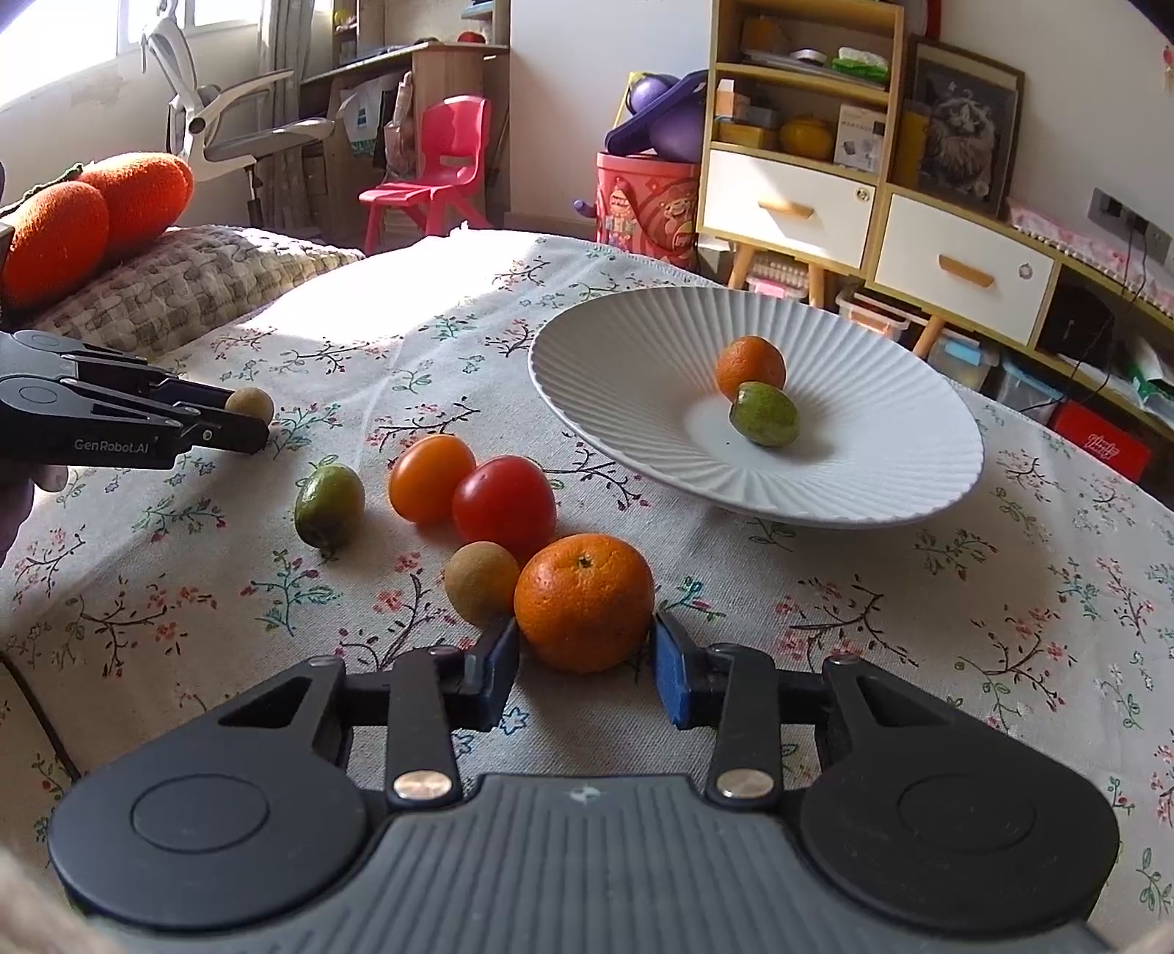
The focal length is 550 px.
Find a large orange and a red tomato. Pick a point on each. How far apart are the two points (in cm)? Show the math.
Large orange: pixel (585, 597), depth ≈ 14.7 cm
Red tomato: pixel (503, 501), depth ≈ 18.6 cm
Gap in the image plane ≈ 3.8 cm
Depth gap = 18.6 - 14.7 = 3.9 cm
Distance = sqrt(gap in the image plane^2 + depth gap^2) = sqrt(3.8^2 + 3.9^2) = 5.4 cm
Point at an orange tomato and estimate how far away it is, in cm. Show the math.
Location: (425, 475)
Edge pixels: (408, 520), (450, 434)
Apparent span = sqrt((450 - 408)^2 + (520 - 434)^2) = 96 px
True span ≈ 3.7 cm
Depth = focal length * true span / apparent span = 550 * 3.7 / 96 = 21.2 cm
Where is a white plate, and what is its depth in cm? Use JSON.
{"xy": [886, 448], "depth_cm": 22.5}
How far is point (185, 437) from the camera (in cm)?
18.1
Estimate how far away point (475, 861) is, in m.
0.04
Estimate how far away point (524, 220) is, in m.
1.65
